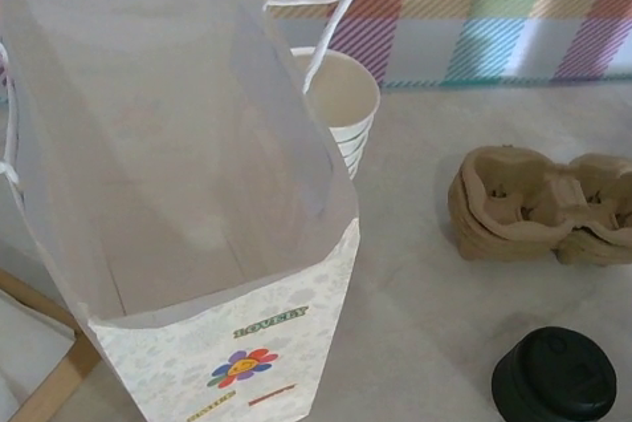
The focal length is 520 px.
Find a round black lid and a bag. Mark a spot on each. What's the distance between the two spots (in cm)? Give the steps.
Round black lid: at (569, 373), depth ≈ 42.0 cm
Bag: at (186, 194), depth ≈ 45.5 cm
Gap across the image ≈ 35.5 cm
Depth gap = 45.5 - 42.0 = 3.5 cm
Straight-line distance = √(gap across the image² + depth gap²) = √(35.5² + 3.5²) = 35.7 cm
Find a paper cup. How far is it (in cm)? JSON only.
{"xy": [345, 89], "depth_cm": 38.9}
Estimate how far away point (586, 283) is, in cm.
55.7
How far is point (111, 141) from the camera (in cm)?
37.1
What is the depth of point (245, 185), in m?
0.367
